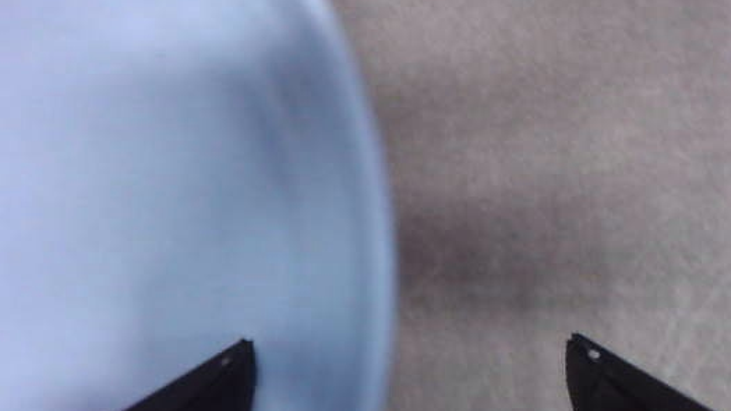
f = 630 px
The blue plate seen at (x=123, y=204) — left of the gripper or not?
Yep
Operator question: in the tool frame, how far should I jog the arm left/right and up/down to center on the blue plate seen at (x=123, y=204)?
74 millimetres to the left, 21 millimetres up.
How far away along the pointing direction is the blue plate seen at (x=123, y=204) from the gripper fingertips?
41 millimetres.
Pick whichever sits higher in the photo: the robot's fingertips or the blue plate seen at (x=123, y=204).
The blue plate seen at (x=123, y=204).
